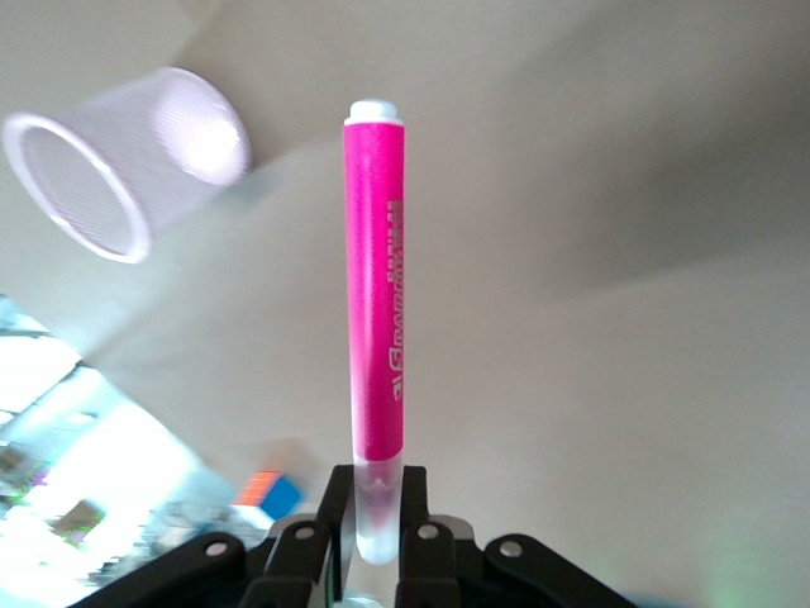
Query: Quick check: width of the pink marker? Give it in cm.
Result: 1.4 cm
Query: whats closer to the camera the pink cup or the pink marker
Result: The pink marker
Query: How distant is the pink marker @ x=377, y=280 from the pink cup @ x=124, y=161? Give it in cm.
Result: 21.0 cm
